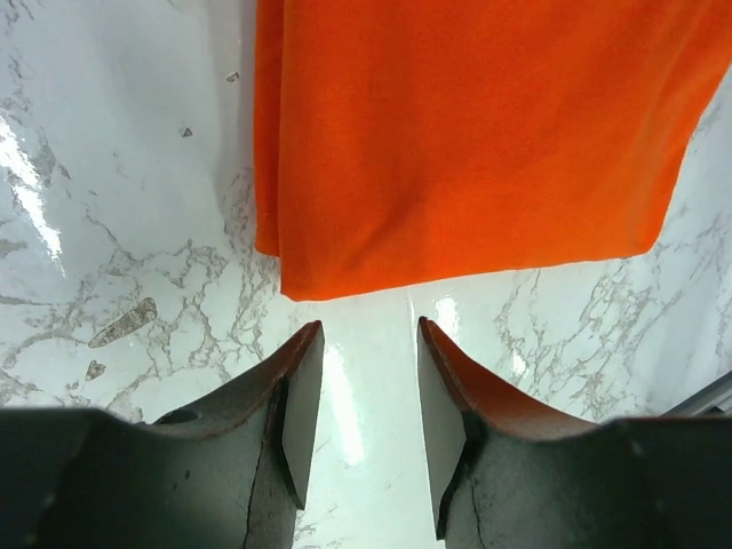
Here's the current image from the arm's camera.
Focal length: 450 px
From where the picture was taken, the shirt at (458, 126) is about 0.151 m away.
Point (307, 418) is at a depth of 0.113 m.
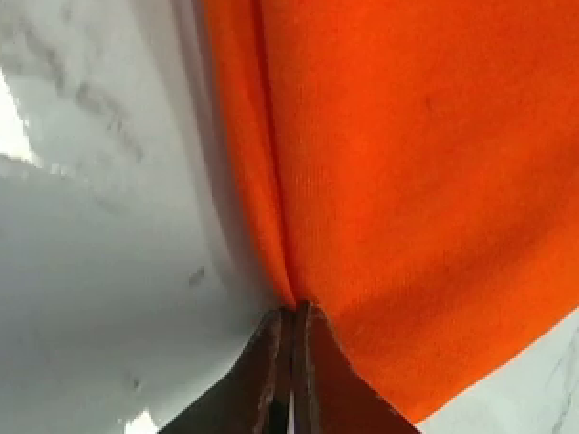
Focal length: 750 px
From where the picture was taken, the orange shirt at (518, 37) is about 0.166 m away.
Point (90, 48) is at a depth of 0.111 m.
